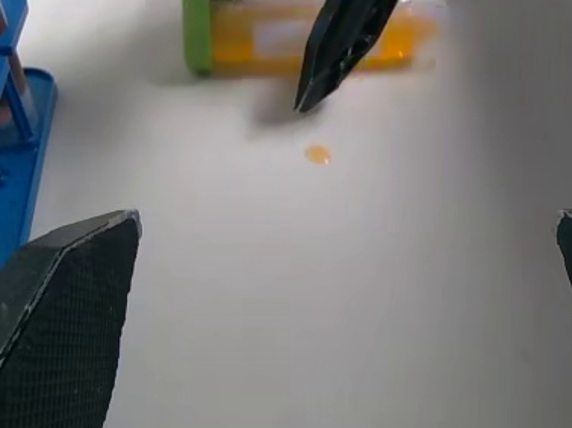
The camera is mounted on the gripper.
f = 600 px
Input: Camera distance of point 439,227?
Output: 20.0 centimeters
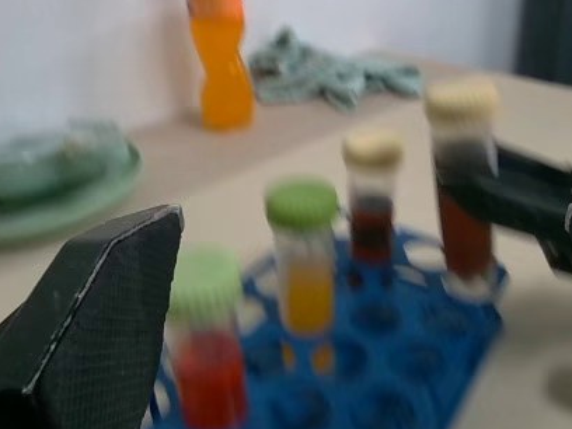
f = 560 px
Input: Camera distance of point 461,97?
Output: 23.1 centimeters
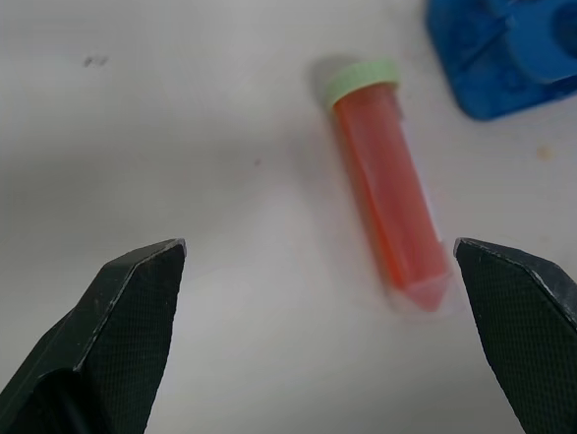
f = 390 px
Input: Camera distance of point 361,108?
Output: 17.9 centimeters
